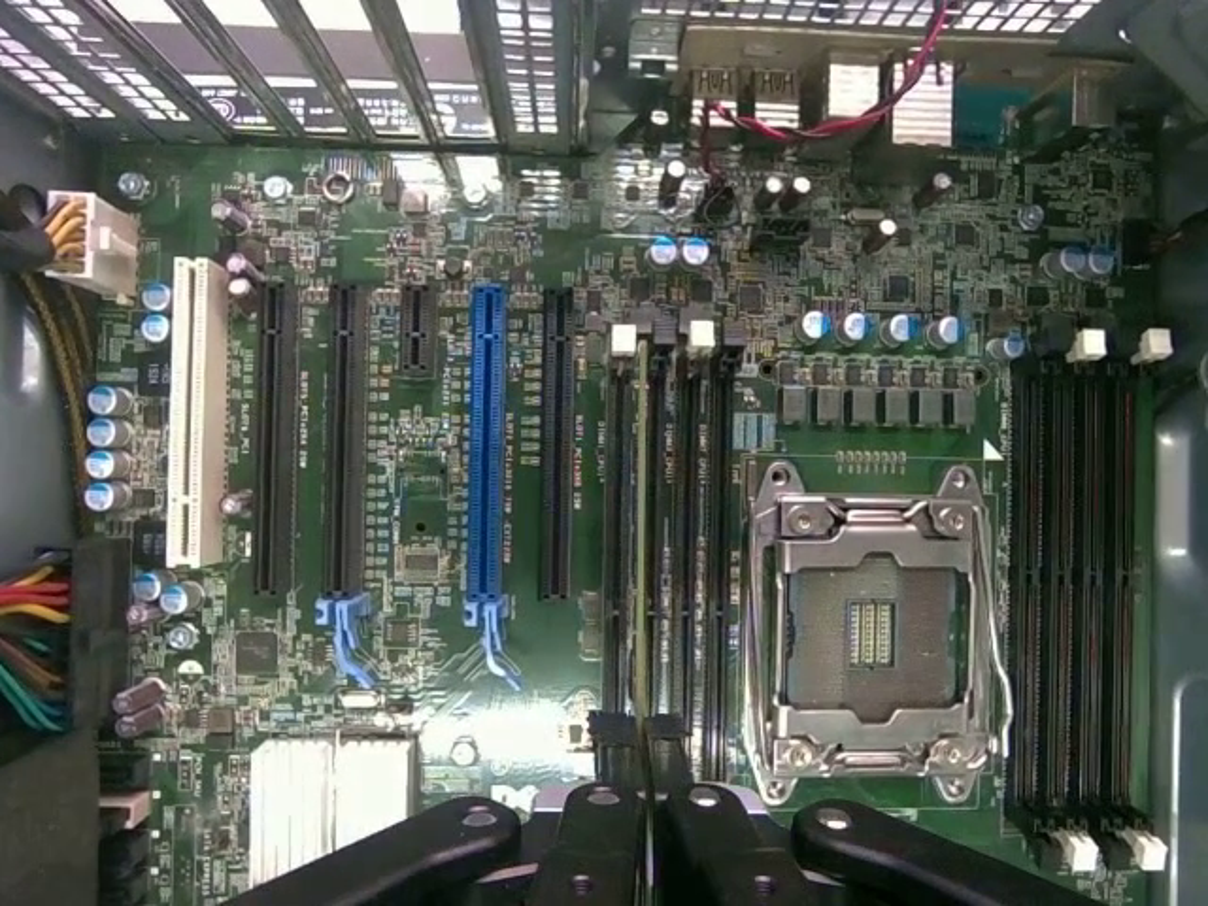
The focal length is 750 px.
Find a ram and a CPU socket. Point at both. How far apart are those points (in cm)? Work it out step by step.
Ram: pixel (642, 550), depth ≈ 21.9 cm
CPU socket: pixel (874, 631), depth ≈ 22.2 cm
Difference in the image plane ≈ 7.4 cm
Depth difference = 22.2 - 21.9 = 0.3 cm
Distance = sqrt(difference in the image plane^2 + depth difference^2) = sqrt(7.4^2 + 0.3^2) = 7.4 cm
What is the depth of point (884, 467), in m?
0.225
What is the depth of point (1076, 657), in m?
0.224
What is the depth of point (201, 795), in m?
0.215
